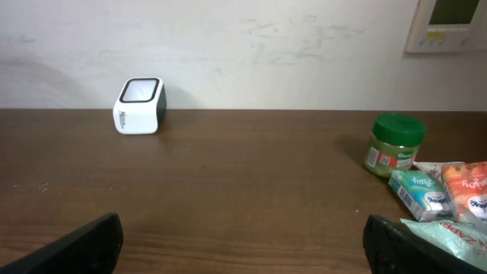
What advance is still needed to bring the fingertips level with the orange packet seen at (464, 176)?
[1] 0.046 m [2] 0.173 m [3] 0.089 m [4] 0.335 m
[2] 0.173 m
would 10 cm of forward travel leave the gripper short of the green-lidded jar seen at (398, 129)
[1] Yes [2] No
[1] Yes
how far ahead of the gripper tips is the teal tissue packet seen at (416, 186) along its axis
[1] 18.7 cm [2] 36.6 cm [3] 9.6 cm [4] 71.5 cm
[1] 18.7 cm
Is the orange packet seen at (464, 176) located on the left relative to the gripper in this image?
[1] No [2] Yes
[1] No
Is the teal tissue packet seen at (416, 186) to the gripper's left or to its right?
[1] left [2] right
[2] right
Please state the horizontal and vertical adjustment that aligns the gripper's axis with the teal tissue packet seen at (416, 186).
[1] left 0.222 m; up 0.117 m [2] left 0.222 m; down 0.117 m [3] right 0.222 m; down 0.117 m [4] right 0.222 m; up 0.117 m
[3] right 0.222 m; down 0.117 m
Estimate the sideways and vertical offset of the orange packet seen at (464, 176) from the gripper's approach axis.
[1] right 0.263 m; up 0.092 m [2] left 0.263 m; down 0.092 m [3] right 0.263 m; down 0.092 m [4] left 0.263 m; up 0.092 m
[3] right 0.263 m; down 0.092 m
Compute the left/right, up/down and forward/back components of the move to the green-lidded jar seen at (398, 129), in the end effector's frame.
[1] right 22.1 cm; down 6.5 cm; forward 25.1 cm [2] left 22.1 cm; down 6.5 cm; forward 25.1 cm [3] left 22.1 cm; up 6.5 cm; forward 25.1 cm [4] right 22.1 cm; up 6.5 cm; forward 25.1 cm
[1] right 22.1 cm; down 6.5 cm; forward 25.1 cm
